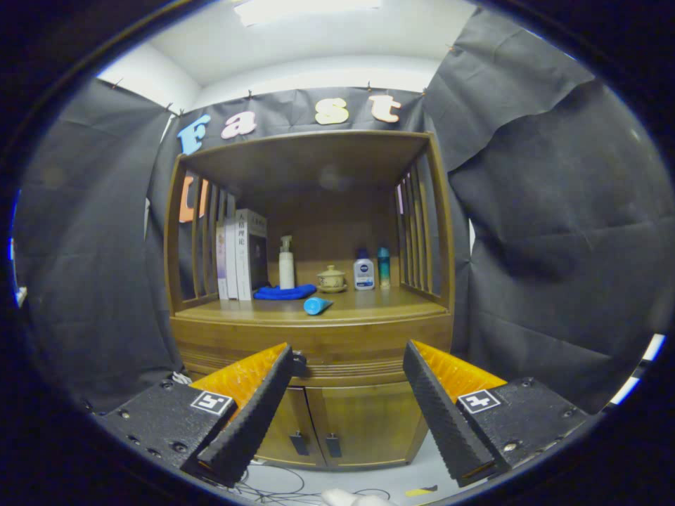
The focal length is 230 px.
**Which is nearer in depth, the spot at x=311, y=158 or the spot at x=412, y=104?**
The nearer one is the spot at x=311, y=158.

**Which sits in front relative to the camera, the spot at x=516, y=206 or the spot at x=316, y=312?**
Looks like the spot at x=316, y=312.

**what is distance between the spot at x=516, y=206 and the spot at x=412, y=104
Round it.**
I get 109 cm.

